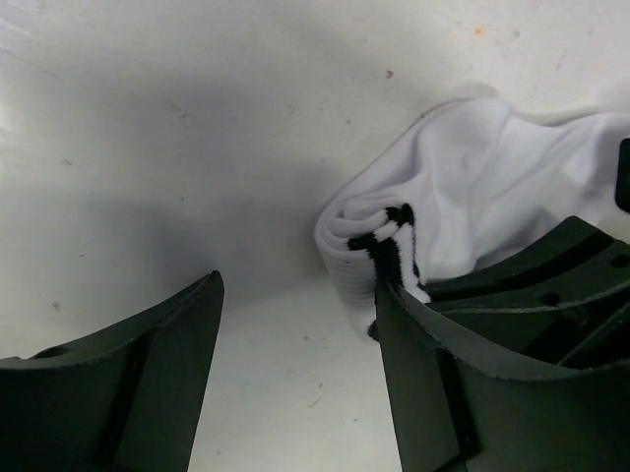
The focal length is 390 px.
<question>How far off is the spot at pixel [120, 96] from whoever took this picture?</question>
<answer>0.108 m.</answer>
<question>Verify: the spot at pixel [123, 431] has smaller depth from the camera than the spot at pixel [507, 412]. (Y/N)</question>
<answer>N.</answer>
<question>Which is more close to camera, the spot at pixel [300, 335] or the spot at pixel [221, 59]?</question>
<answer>The spot at pixel [221, 59].</answer>
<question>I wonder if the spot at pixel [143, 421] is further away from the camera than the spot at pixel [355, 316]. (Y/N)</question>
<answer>N.</answer>
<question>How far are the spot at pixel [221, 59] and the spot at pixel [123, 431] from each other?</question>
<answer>0.100 m.</answer>
